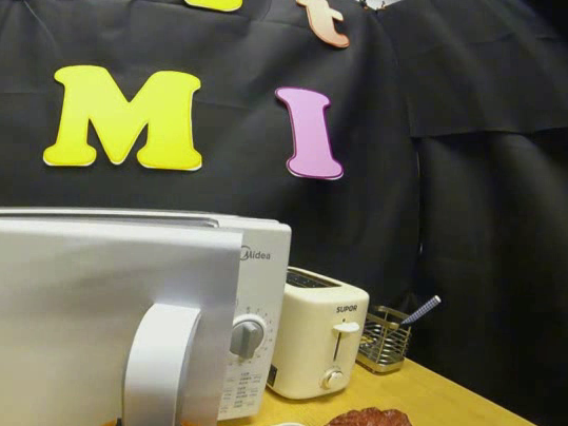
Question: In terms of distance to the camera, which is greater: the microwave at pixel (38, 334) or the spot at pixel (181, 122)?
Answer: spot at pixel (181, 122)

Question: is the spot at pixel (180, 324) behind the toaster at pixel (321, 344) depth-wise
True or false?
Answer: False.

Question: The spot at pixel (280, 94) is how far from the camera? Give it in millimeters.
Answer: 833

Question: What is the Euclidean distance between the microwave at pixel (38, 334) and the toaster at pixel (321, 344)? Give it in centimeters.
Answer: 32.3

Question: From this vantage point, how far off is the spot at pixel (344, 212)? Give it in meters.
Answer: 0.910

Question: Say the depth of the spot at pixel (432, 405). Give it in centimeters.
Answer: 37.6

